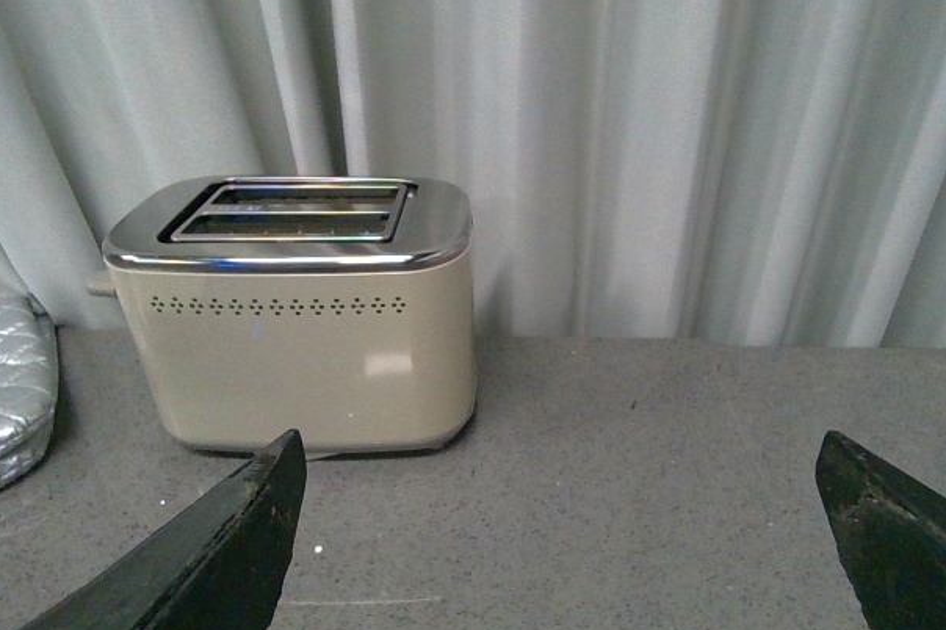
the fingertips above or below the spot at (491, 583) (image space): above
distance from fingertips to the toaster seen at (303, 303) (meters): 0.335
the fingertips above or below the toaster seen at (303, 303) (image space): below
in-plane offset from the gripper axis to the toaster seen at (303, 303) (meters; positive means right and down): [-0.136, 0.131]
